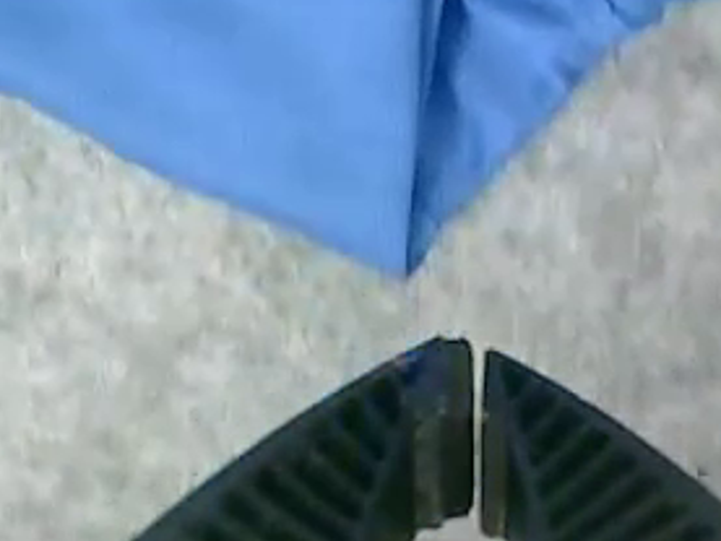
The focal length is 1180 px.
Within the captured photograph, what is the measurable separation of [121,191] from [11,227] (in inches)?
0.86

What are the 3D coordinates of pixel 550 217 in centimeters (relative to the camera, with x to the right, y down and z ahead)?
(3.2, -0.9, 20.1)

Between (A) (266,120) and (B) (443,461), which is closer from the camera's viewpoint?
(B) (443,461)

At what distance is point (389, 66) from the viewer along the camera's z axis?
172 millimetres

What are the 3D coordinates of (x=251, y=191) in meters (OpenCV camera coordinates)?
(-0.017, -0.012, 0.186)

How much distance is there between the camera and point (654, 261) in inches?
7.96

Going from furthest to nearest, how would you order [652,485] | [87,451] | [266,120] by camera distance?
[87,451] → [266,120] → [652,485]

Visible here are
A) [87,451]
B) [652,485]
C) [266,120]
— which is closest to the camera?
[652,485]

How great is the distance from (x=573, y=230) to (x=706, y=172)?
0.03m

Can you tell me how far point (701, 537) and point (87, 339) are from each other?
0.15 meters

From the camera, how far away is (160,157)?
0.615ft

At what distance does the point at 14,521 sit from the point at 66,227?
7.2 cm

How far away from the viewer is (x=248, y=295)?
220 mm

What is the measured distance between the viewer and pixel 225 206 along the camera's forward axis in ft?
0.69

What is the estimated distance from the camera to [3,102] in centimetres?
20.7

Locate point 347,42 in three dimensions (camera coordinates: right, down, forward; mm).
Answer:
(-2, -33, 172)

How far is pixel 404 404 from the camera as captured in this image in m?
0.12

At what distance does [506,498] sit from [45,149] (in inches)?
4.69

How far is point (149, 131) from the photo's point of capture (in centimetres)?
18.6

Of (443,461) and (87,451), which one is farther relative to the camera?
(87,451)

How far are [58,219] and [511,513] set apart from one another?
12.3 centimetres

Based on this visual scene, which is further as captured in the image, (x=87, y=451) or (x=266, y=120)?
(x=87, y=451)

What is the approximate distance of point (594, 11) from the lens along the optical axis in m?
0.17
